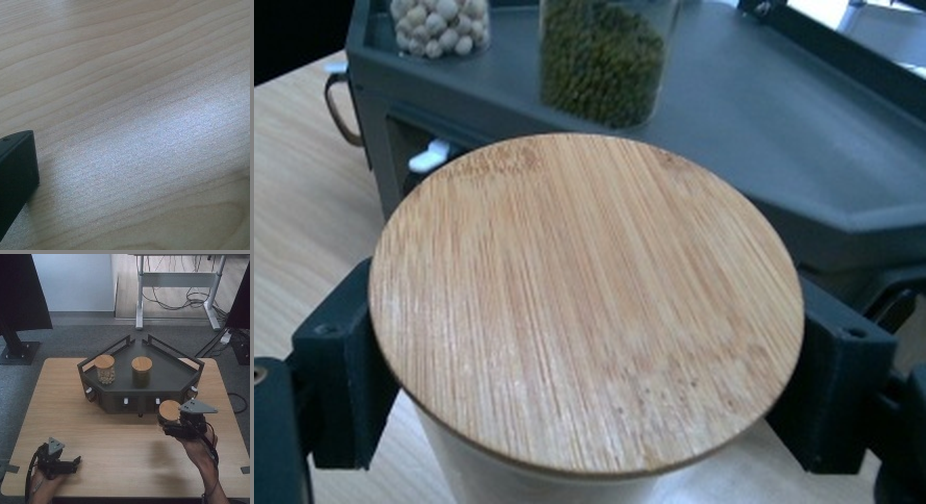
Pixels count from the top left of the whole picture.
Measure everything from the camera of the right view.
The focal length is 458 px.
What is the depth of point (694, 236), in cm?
6.5
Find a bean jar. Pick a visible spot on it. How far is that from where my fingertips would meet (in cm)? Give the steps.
Where the fingertips would meet: at (559, 278), depth: about 11.2 cm
Bean jar: at (606, 55), depth: about 20.0 cm
Ahead = object depth - fingertip depth = 20.0 - 11.2 = 8.8 cm
Right of the fingertips: about 2.7 cm
Down from the fingertips: about -9.2 cm
Straight-line distance = sqrt(ahead^2 + right^2 + down^2) = sqrt(8.8^2 + 2.7^2 + (-9.2)^2) = 13.0 cm
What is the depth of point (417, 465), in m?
0.240
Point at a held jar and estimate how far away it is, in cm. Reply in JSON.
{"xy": [584, 306], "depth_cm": 5.8}
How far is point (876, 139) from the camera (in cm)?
22.8
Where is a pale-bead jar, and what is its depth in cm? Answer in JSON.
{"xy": [440, 28], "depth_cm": 26.9}
